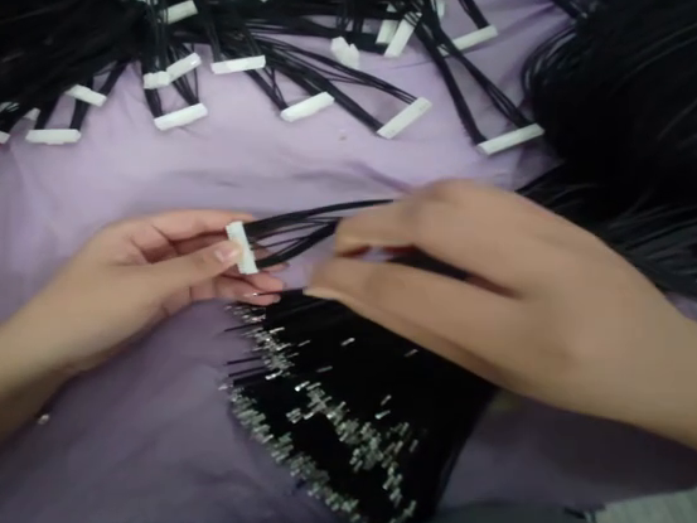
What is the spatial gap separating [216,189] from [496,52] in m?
0.200

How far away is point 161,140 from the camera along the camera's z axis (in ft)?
0.676

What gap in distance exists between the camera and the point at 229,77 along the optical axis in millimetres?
217

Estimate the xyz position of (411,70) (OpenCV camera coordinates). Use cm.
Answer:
(4.0, -15.5, 25.1)

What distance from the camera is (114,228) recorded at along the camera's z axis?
16.0 cm

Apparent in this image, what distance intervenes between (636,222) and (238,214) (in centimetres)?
18.0

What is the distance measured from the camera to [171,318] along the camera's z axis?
20.2cm

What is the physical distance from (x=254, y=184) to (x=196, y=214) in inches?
2.09

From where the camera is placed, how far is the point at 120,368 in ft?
0.653

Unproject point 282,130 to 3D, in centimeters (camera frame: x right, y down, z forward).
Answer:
(-3.5, -10.2, 22.7)

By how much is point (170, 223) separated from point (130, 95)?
122 millimetres

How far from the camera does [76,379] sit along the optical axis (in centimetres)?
19.3

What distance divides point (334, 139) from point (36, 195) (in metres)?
0.181

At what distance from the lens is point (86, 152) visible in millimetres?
192

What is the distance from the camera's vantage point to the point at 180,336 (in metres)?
0.206

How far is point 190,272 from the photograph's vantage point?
16.6 centimetres

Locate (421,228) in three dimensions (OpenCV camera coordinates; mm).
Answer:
(19, -13, 124)
